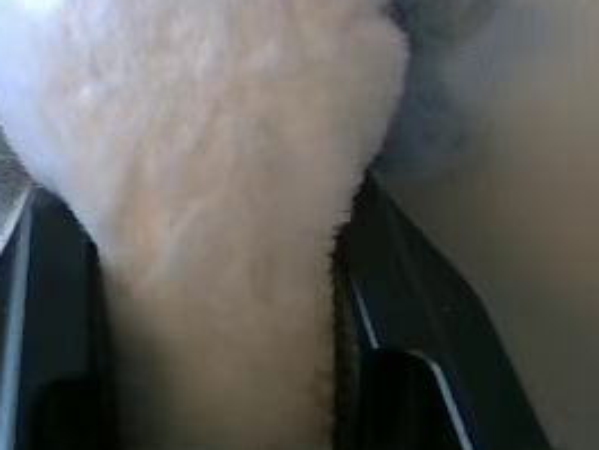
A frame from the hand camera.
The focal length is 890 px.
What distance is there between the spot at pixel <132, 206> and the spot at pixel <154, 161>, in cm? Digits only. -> 0.6
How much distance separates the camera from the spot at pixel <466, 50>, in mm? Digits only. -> 161
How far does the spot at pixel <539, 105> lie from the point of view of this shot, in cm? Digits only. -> 15.9
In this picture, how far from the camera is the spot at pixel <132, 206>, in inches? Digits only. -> 3.9
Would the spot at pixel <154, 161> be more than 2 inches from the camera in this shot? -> Yep.
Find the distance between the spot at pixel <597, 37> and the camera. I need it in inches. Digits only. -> 6.2
